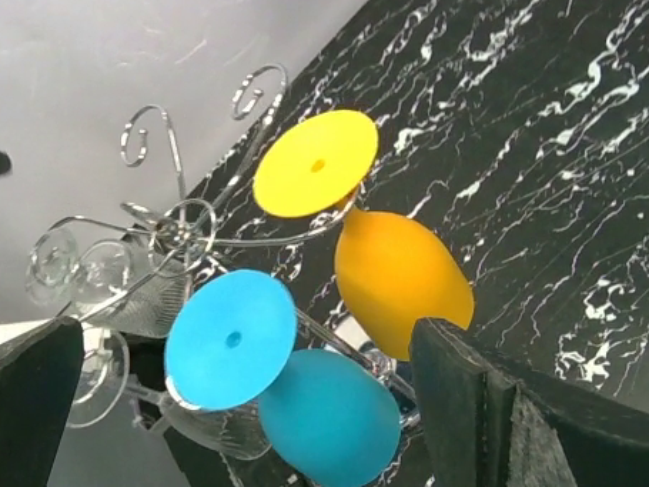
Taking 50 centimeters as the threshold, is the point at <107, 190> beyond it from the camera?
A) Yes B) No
A
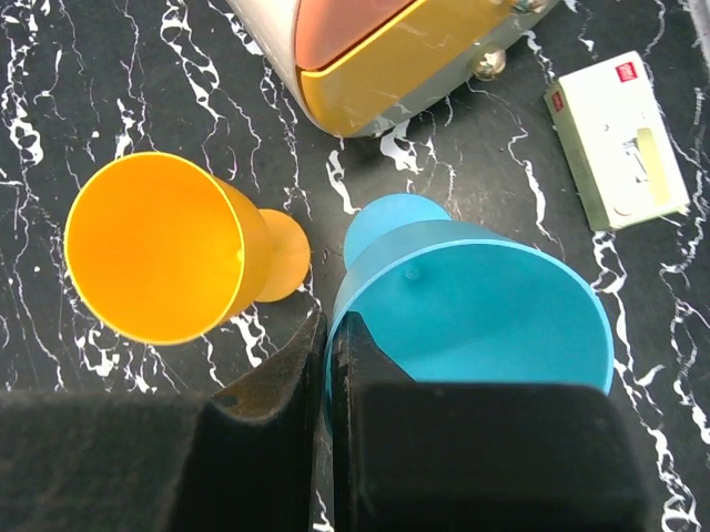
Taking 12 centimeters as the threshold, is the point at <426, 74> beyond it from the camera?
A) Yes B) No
A
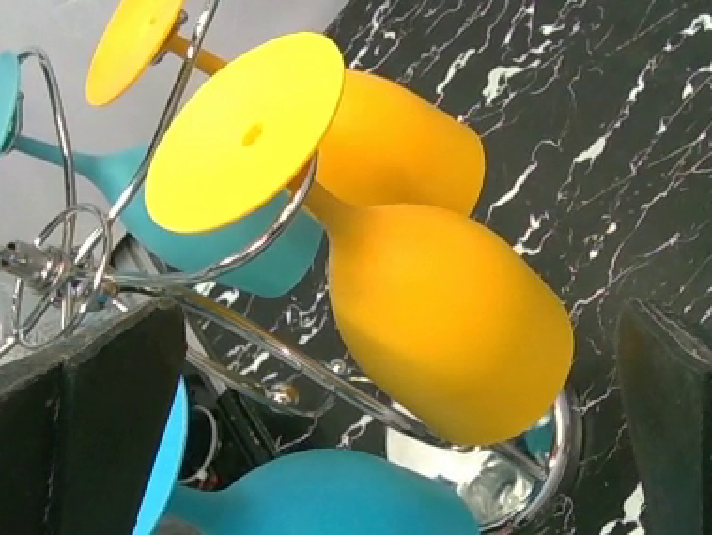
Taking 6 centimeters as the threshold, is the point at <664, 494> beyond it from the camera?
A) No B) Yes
B
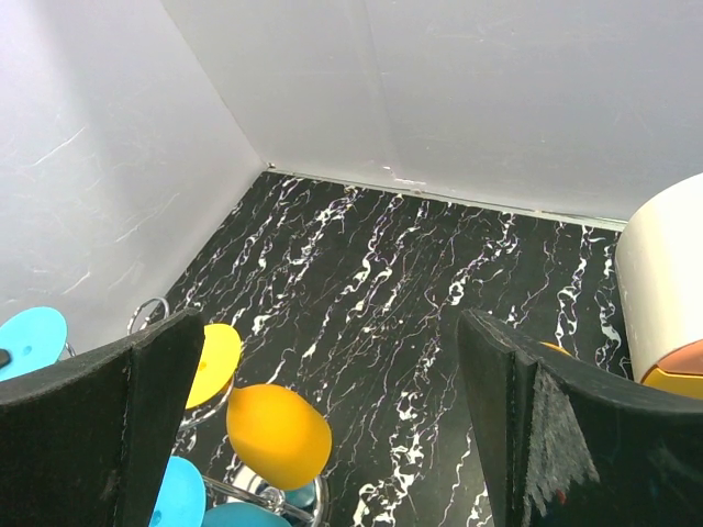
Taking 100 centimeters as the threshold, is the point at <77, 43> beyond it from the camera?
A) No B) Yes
A
